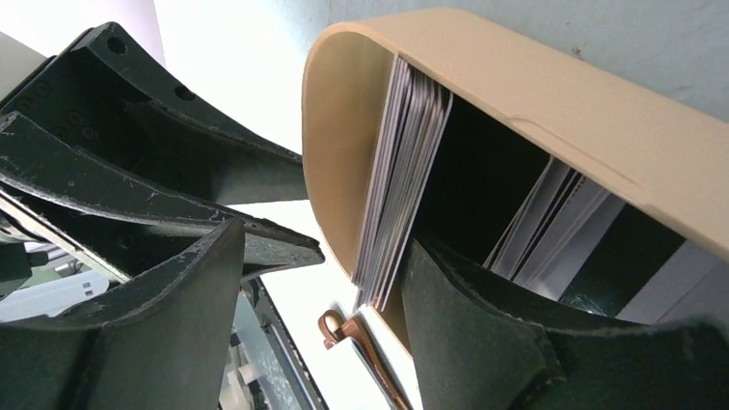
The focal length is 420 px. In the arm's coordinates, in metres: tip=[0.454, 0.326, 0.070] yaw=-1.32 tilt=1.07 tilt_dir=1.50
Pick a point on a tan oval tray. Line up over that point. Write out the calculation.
Tan oval tray: at (527, 92)
Going straight down, the gripper lands at: (433, 182)
Offset right in the image ≈ 0.049 m
Offset up in the image ≈ 0.065 m
Image right, in the arm's axes = (cos(yaw), sin(yaw)) = (cos(-1.32), sin(-1.32)) = (0.248, -0.969)
Image up, in the arm's axes = (-sin(yaw), cos(yaw)) = (0.969, 0.248)
Move = offset right × image right + offset up × image up = 0.049 × (0.248, -0.969) + 0.065 × (0.969, 0.248) = (0.075, -0.031) m
Target = tip + move = (0.454, 0.326) + (0.075, -0.031) = (0.529, 0.295) m
Distance to move = √(0.075² + (-0.031)²) = 0.081 m
Lined up already (within 0.02 m)? 0.081 ≥ 0.02, so no
